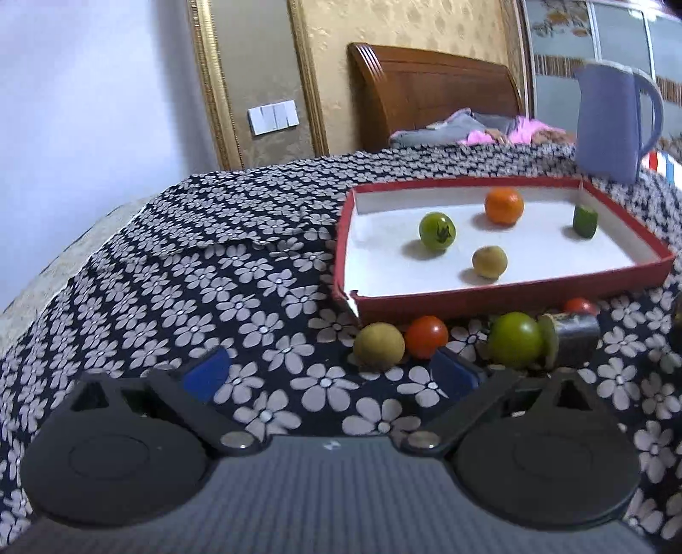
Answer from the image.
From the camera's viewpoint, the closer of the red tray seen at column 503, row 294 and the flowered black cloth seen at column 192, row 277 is the red tray.
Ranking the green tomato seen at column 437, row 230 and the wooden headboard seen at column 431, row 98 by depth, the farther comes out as the wooden headboard.
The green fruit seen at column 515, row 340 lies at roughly fifteen centimetres from the camera.
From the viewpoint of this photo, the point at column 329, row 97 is one hundred eight centimetres away.
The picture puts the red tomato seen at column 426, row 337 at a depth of eighteen centimetres.
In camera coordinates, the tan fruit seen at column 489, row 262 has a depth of twenty-two centimetres.
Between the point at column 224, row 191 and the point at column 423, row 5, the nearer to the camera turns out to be the point at column 224, row 191.
